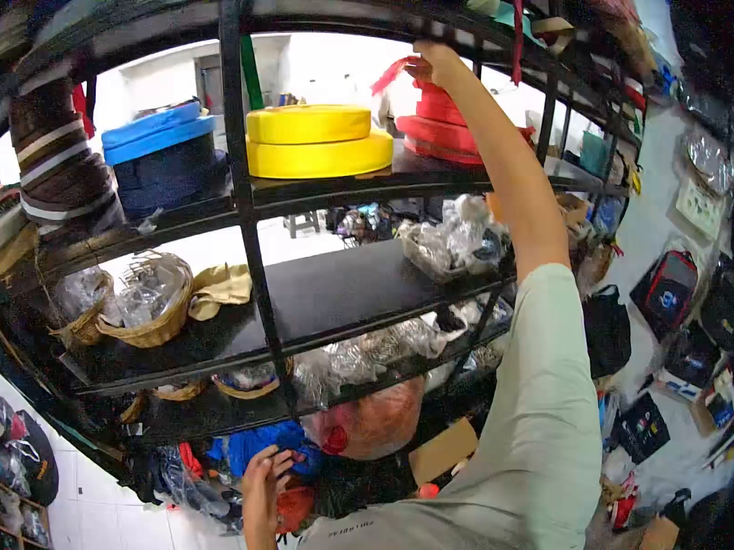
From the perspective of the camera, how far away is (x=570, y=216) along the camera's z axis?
861mm

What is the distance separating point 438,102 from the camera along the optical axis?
43.2 centimetres

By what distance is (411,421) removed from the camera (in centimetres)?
80.7

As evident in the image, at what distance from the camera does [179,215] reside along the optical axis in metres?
0.260

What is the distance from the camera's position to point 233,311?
485 millimetres

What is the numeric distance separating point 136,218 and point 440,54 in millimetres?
442

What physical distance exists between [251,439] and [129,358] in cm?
37.6

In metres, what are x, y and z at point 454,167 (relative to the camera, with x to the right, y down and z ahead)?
(0.157, -0.188, 0.458)

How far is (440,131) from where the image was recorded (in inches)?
17.22

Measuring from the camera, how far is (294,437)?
2.086 feet

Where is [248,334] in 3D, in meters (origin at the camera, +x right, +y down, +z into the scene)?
(-0.210, 0.106, 0.465)

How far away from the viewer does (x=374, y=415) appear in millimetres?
728

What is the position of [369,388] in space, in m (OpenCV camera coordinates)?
(0.009, 0.299, 0.709)

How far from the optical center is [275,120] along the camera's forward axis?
0.991ft
